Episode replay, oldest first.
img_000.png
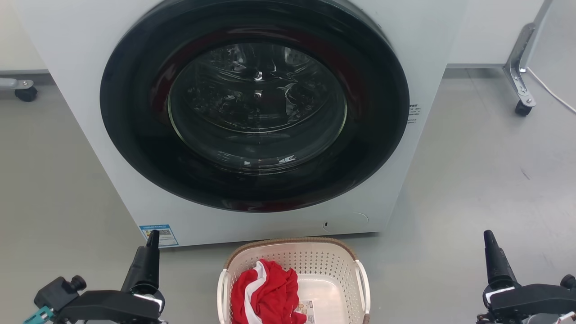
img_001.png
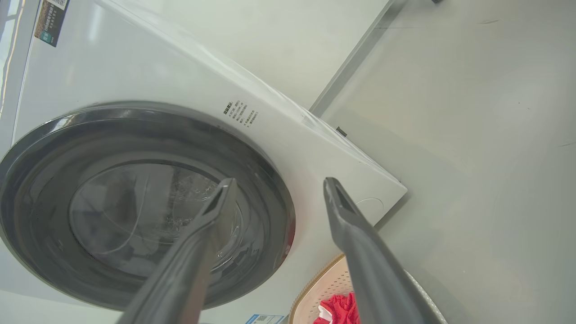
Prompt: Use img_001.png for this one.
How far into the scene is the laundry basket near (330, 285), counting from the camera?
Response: 51.5 cm.

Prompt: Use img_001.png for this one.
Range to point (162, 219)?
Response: Close to 46.6 cm.

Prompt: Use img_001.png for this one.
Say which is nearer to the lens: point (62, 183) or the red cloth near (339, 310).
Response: Pretty sure it's point (62, 183).

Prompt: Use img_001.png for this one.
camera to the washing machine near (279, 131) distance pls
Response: The washing machine near (279, 131) sits about 38.6 cm away.

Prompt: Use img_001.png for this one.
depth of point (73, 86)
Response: Somewhere near 28.3 cm.

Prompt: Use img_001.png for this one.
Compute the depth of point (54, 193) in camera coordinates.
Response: Close to 32.6 cm.

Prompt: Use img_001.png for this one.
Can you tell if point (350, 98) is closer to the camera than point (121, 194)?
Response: No.

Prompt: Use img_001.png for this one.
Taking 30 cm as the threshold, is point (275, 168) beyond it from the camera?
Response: Yes.

